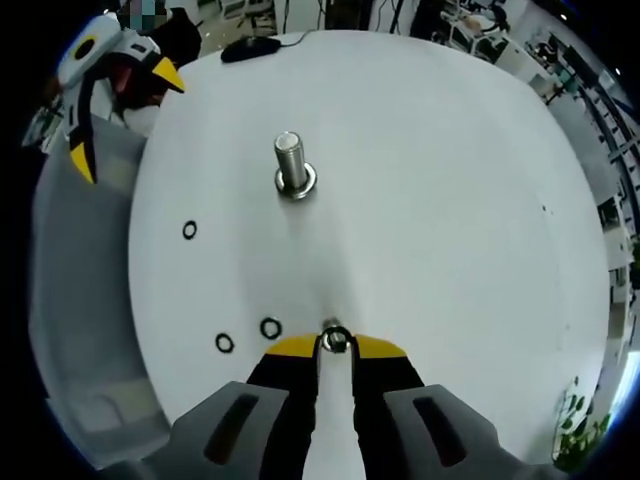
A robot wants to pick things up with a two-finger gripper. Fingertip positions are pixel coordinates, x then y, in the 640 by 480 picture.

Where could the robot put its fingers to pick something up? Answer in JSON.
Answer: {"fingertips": [[266, 170], [319, 164]]}

